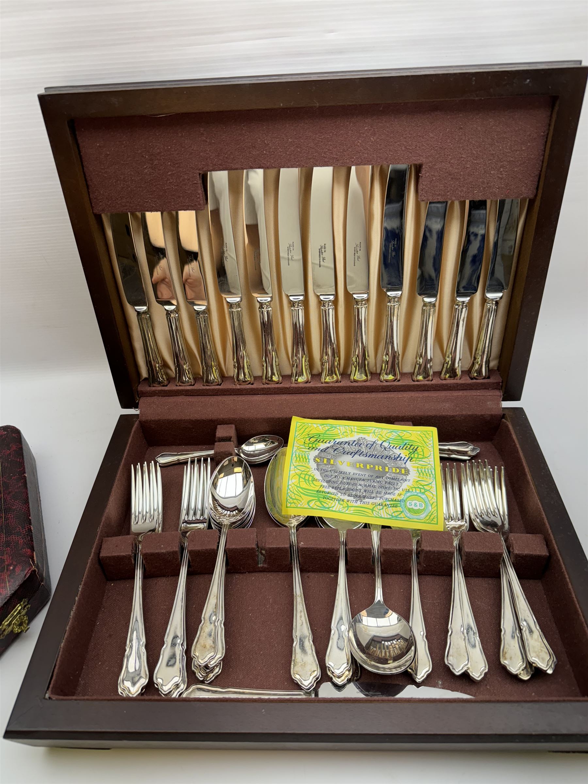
A grasp on the knife at (324, 268) requires a jaw opening of about 0.018 m.
In the comparison between the spoon at (302, 625) and the knife at (324, 268), the closer to the camera is the spoon.
The real-world length of the spoon at (302, 625) comes to approximately 0.170 m.
Along the camera's viewing axis, the yellow guarantee card is 0.681 m out.
Lengthwise, the yellow guarantee card comes in at around 0.129 m.
The distance between the lens and the fork at (139, 527) is 0.657 m.
Measured in 3D, the distance from the yellow guarantee card at (364, 473) to the fork at (139, 527) is 0.188 m.
